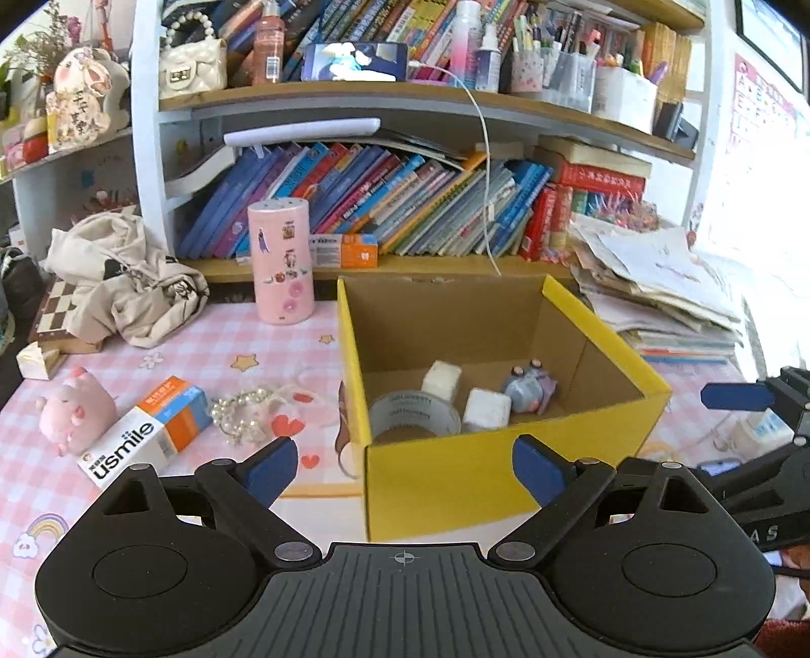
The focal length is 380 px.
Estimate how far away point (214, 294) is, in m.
0.578
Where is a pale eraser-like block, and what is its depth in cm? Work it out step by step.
Pixel: (440, 382)
Edges: (425, 376), (457, 386)
Size in pixels = √((457 - 425)² + (386 - 376)²) = 34 px
Physical size ≈ 3.2 cm
Depth = focal length · physical size / size in pixels = 380 · 3.2 / 34 = 35.8 cm
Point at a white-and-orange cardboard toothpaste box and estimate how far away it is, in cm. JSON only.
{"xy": [150, 435], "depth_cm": 27.4}
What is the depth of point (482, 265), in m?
0.634
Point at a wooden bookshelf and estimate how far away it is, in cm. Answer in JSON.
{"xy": [220, 270], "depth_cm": 56.3}
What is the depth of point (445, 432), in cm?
33.7
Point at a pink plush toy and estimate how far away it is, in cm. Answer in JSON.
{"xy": [85, 403], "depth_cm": 24.5}
